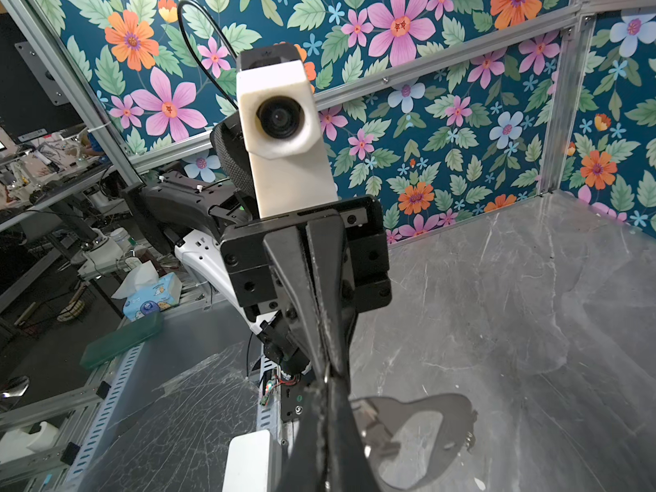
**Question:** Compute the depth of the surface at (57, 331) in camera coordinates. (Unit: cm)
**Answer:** 236.1 centimeters

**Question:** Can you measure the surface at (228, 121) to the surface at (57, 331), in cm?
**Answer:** 318.7 centimeters

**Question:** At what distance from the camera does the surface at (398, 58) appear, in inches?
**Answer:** 23.2 inches

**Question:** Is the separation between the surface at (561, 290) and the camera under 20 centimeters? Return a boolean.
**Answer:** false

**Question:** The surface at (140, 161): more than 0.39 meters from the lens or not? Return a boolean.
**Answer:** true

